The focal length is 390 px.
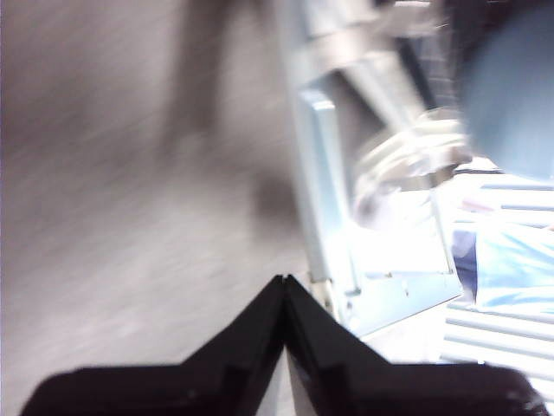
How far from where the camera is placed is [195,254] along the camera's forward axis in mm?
199

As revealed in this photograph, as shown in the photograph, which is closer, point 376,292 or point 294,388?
point 294,388

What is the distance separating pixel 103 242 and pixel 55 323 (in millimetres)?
33

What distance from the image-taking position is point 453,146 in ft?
0.89

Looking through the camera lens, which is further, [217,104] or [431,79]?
[431,79]

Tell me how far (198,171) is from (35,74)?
8.2cm

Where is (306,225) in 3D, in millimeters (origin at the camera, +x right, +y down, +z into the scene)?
(11, 8, 187)

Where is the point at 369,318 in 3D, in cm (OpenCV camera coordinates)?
(5.4, 6.9, 24.7)

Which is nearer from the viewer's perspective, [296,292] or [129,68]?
[296,292]

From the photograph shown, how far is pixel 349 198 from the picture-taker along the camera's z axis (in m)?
0.26

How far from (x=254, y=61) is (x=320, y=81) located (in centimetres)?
4.7

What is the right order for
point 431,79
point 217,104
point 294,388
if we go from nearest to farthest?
point 294,388, point 217,104, point 431,79

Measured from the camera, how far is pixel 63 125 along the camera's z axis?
13.7 cm

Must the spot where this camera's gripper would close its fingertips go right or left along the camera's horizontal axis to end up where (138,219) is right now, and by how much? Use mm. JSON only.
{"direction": "left", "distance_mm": 63}

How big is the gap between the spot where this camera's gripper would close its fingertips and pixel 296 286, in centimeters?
0.8

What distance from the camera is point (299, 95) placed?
189 millimetres

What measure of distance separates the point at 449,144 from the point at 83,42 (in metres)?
0.23

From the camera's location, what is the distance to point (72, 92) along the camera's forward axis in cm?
13.9

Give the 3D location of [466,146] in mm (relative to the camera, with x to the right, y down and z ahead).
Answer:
(125, -42, 270)

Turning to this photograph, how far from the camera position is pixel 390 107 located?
0.25 meters

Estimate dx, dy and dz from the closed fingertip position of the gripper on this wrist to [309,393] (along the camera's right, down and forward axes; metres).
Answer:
(0.004, 0.009, -0.040)

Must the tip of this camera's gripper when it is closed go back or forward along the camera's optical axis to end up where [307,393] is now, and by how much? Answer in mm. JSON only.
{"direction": "back", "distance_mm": 37}

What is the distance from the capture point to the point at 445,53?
0.24 m

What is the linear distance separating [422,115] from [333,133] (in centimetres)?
9.7

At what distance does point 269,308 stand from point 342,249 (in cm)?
10.1

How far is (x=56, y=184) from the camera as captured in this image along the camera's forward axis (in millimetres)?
137

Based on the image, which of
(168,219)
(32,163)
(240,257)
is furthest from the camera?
(240,257)
